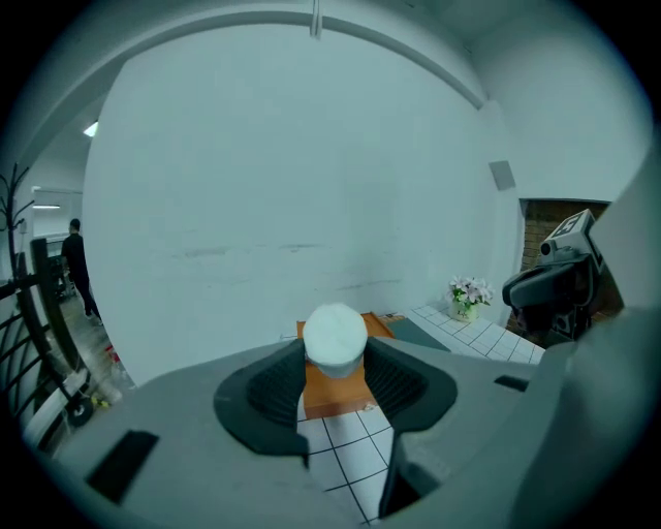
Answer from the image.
Find out if the surface at <293, 251> is farther than 90 centimeters from the camera
=> No
Estimate depth: the surface at <230, 162>. Measure in cm.
=> About 36.9 centimeters
Which is nearer to us in this shot, the surface at <344, 395> or the surface at <238, 176>?
=> The surface at <344, 395>
Estimate the distance that separates the surface at <354, 127> and the surface at <238, 176>. Measure in cm.
=> About 42.6 centimeters
What's the camera depth reading for the surface at <354, 127> in cm?
=> About 44.4 centimeters
What is the Euclidean distance between the surface at <293, 251> and the surface at <316, 165> in cm?
=> About 28.2 centimeters
How far from the camera would you say the surface at <316, 165> is in cm?
=> About 44.2 centimeters
Report the depth value at the surface at <200, 176>. Measure in cm.
=> About 35.0 centimeters
